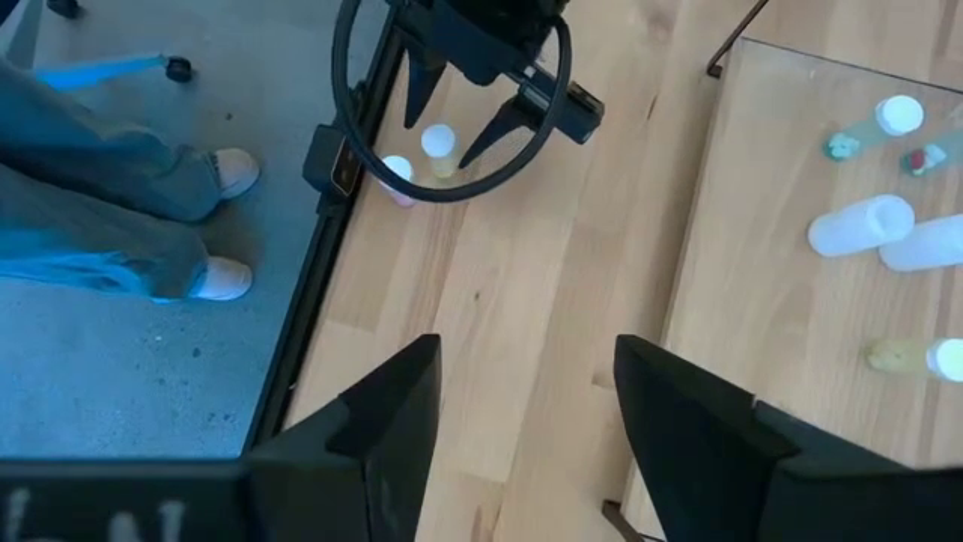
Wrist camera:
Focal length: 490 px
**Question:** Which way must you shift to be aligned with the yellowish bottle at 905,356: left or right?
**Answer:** Right!

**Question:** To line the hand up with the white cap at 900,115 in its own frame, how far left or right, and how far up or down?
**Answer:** In gripper coordinates, pointing the fingers straight at the white cap at 900,115 calls for a shift of 0.278 m to the right and 0.037 m up.

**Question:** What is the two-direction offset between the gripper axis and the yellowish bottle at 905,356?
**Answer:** Shift 0.284 m to the right and 0.120 m down.

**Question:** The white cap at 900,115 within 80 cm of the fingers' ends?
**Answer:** yes

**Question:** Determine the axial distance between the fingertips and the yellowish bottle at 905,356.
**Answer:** 0.198 m along the approach axis.

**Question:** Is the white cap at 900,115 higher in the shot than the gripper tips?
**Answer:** Yes.

